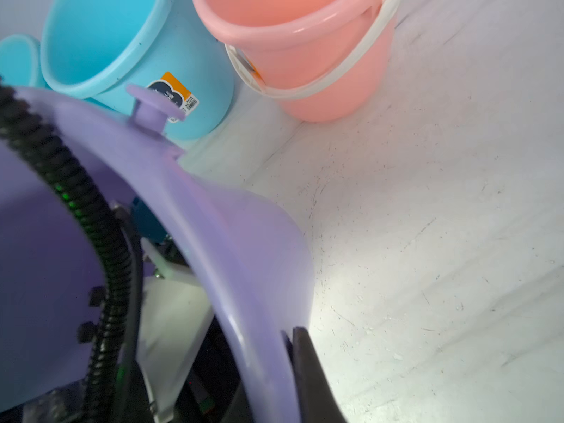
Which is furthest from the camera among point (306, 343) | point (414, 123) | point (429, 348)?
point (414, 123)

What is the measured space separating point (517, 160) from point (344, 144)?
0.631ft

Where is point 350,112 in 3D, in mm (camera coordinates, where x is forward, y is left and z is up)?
(336, -98, 131)

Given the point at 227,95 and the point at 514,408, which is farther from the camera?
the point at 227,95

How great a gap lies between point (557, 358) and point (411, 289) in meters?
0.13

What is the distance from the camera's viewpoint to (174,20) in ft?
0.87

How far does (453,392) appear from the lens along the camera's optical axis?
9.79 inches

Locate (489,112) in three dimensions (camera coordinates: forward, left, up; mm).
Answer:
(282, -249, 110)

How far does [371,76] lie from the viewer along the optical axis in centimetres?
27.6

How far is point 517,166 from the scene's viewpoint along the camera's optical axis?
264 millimetres

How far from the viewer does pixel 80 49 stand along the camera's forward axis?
33.6cm

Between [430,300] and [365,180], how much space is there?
0.15 metres

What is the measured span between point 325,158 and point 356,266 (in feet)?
0.47

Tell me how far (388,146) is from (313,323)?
9.35 inches

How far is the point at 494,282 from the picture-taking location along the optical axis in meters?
0.25

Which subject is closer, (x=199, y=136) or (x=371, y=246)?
(x=371, y=246)

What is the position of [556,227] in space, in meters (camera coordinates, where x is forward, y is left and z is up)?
(0.244, -0.283, -0.015)

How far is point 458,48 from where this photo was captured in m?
0.31

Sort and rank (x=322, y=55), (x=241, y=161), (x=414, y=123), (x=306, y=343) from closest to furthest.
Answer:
1. (x=306, y=343)
2. (x=322, y=55)
3. (x=414, y=123)
4. (x=241, y=161)

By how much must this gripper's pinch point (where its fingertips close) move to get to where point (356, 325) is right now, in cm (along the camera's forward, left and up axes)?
(19.3, -9.0, -7.9)

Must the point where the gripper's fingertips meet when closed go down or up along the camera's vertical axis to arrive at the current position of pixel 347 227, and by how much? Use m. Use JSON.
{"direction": "up", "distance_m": 0.030}

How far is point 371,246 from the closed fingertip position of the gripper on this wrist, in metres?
0.23

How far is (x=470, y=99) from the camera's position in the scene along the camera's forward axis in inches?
11.46

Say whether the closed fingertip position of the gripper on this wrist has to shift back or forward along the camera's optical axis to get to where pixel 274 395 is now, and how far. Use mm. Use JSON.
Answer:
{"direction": "back", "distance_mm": 36}

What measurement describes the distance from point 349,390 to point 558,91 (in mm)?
395

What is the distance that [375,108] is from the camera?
329 millimetres

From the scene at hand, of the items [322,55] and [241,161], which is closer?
[322,55]
